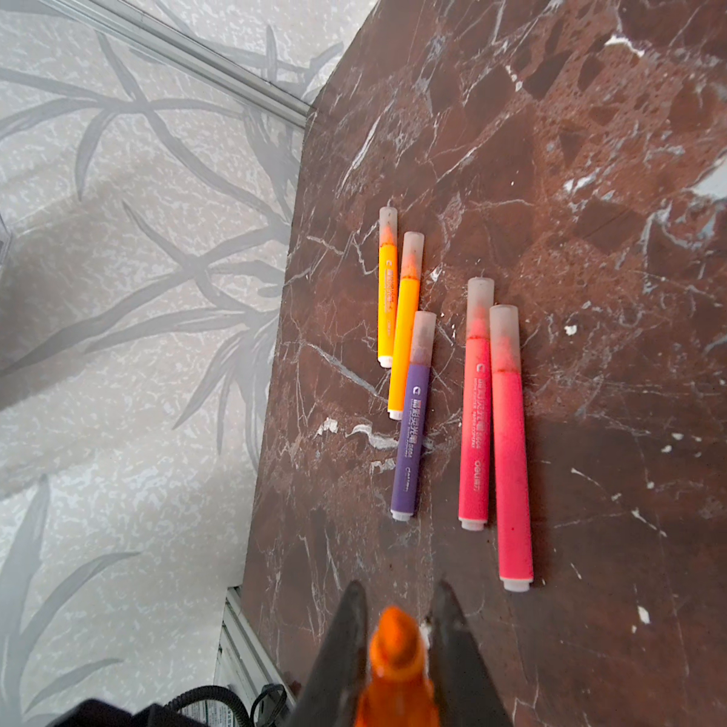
(1) Which way should you move, and how far in each direction, so you point directly at the cap at x=478, y=283?
A. 0.054m to the left; 0.020m up B. 0.054m to the right; 0.020m up
Solution: B.
(2) Along the approach axis, how far is the orange pen at x=385, y=337 ahead of the jaws?
A. 0.334m B. 0.234m
Solution: B.
(3) hand lined up w/ the purple pen at x=426, y=319 to within 0.045m?
A. No B. Yes
Solution: B.
(4) side-to-side offset of the orange pen at x=385, y=337 from fingertips
(in m)
Solution: 0.002m to the left
(5) How far does the TCP still need to travel forward to reach the level of the purple pen at x=426, y=319?
A. 0.436m B. 0.207m
Solution: B.
(6) How far in the gripper's pointing direction does the cap at x=478, y=283 lie beyond the fingertips?
A. 0.531m B. 0.175m C. 0.305m D. 0.926m
Solution: B.
